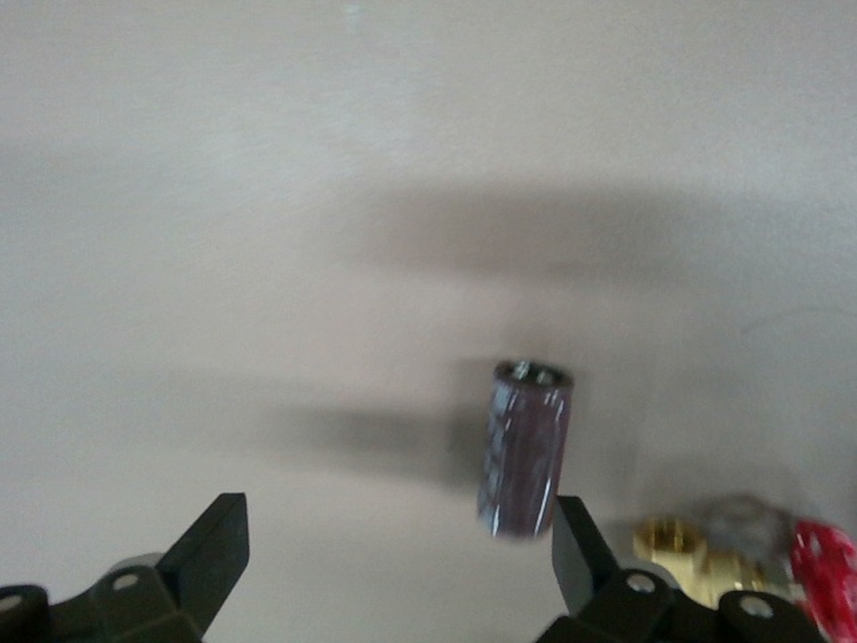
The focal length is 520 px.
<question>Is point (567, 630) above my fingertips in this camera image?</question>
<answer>no</answer>
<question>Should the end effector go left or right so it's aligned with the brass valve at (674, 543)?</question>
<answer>right</answer>
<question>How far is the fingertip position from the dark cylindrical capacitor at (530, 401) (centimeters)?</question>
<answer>~6 cm</answer>
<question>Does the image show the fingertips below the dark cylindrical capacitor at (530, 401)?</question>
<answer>yes</answer>
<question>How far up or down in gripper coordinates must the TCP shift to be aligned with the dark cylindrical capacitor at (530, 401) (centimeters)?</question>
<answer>up by 3 cm</answer>
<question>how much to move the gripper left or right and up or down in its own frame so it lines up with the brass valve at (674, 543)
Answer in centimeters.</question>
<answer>right by 11 cm and down by 3 cm</answer>
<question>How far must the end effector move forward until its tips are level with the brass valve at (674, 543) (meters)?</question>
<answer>~0.04 m</answer>
